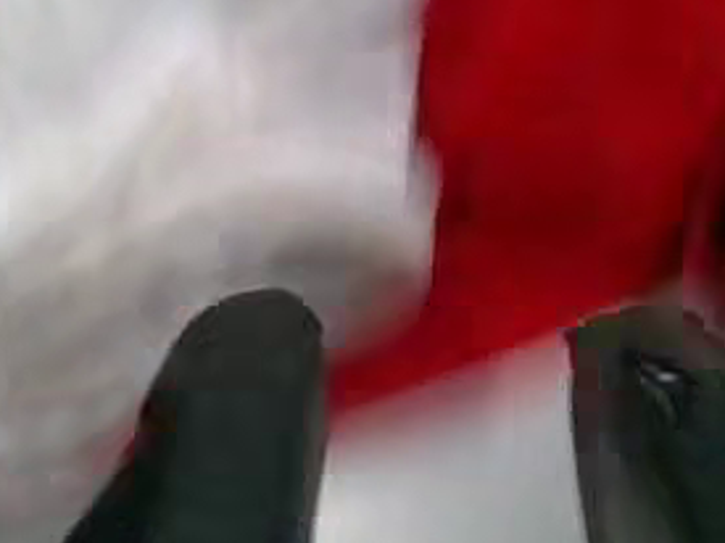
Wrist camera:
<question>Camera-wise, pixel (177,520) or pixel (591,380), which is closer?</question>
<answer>Looking at pixel (177,520) and pixel (591,380), what sits nearer the lens is pixel (177,520).</answer>
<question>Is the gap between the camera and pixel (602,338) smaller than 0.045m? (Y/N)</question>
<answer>N</answer>
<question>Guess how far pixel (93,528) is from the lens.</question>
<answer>The distance between the camera and pixel (93,528) comes out to 0.065m.</answer>
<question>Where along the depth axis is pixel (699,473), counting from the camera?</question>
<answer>Pixel (699,473) has a depth from the camera of 0.068m.</answer>
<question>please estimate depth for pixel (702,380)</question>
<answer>From the lens, pixel (702,380) is about 0.075m away.</answer>
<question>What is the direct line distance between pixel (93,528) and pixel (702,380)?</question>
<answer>The straight-line distance between pixel (93,528) and pixel (702,380) is 0.042m.</answer>
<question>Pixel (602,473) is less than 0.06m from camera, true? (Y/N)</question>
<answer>N</answer>
